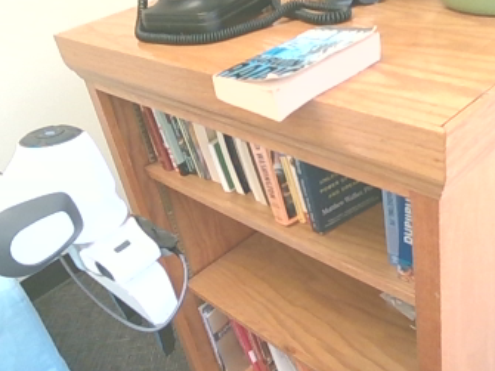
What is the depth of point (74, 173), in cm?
65.1
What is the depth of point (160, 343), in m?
0.792
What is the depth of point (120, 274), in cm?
68.0
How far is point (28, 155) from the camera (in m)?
0.634
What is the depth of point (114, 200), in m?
0.703
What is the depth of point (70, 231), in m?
0.646
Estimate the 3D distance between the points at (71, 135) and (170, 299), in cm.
22.9
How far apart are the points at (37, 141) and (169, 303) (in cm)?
24.6
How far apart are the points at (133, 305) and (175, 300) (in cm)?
6.1
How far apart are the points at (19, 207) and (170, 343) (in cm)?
30.1
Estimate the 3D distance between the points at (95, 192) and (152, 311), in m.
0.159
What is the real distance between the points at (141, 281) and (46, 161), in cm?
17.6
